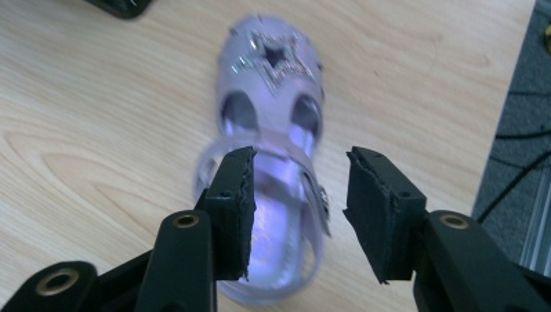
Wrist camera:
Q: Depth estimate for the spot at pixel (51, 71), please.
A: 20.4 cm
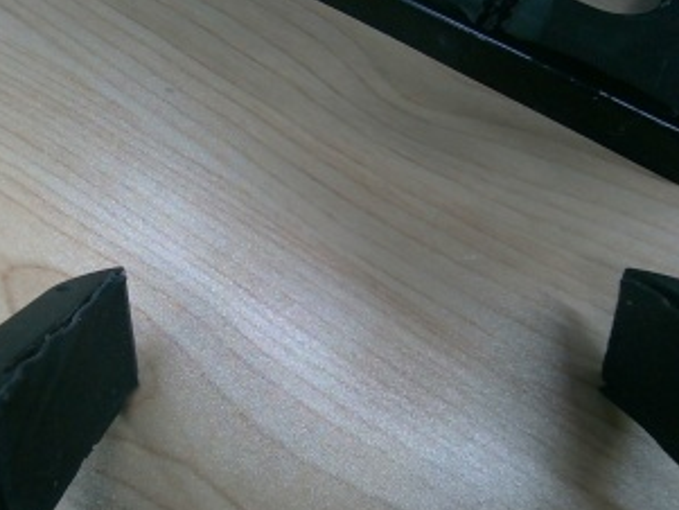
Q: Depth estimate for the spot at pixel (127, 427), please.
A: 9.0 cm
